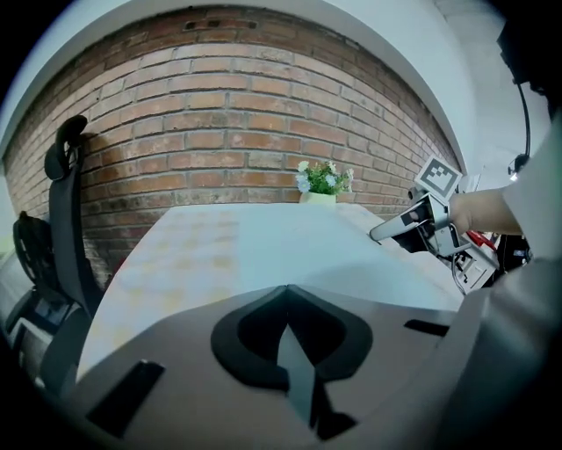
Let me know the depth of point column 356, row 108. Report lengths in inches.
I'd say 15 inches.
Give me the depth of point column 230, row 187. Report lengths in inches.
It's 16 inches away.
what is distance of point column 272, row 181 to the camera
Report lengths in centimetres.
Close to 44 centimetres.
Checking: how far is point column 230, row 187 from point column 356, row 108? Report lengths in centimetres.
I'd say 55 centimetres.
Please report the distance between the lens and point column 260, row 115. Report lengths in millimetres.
Roughly 324 millimetres.
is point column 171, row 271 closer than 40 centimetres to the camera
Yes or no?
Yes.
